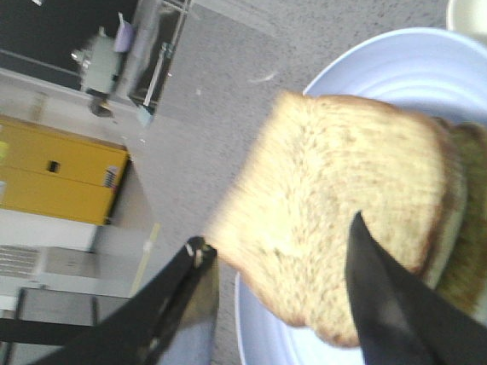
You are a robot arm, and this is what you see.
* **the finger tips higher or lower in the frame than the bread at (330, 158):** lower
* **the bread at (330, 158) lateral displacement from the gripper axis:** right by 1.0 inches
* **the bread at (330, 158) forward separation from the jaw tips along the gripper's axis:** 3.4 inches
